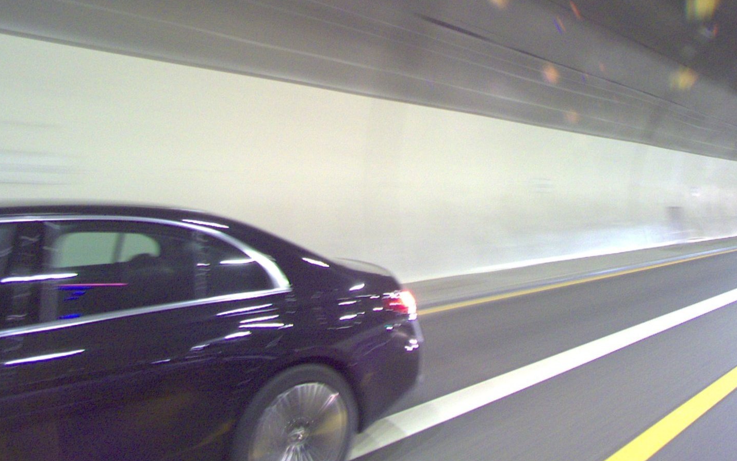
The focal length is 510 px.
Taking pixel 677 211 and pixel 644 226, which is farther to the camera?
pixel 677 211

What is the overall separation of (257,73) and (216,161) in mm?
1257

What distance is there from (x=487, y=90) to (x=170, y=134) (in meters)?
5.88

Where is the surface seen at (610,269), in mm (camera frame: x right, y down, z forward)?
(4966, 756, 10481)

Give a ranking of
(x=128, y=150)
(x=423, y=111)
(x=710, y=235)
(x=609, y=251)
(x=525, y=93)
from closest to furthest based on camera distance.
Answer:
(x=128, y=150) → (x=423, y=111) → (x=525, y=93) → (x=609, y=251) → (x=710, y=235)

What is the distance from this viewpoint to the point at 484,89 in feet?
31.3

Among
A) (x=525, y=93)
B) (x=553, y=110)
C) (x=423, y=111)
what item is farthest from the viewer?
(x=553, y=110)

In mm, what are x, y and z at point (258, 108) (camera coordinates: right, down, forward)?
(-1518, -1615, 6975)

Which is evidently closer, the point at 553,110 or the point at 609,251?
the point at 553,110

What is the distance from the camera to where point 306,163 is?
766 centimetres

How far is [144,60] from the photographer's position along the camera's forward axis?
5911 mm

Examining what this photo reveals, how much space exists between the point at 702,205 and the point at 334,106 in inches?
647

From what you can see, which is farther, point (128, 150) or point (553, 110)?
point (553, 110)

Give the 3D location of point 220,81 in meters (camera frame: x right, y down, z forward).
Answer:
(-1.91, -1.85, 6.54)

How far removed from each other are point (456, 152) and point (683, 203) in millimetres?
11715

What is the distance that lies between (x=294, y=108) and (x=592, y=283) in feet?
19.3

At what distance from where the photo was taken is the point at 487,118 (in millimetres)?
9962

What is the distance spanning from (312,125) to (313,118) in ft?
0.31

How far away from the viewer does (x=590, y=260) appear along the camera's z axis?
1155cm

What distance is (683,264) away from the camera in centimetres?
1153

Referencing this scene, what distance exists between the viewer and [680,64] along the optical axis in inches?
511

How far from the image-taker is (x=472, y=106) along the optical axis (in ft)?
31.3

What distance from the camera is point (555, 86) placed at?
10.8 meters
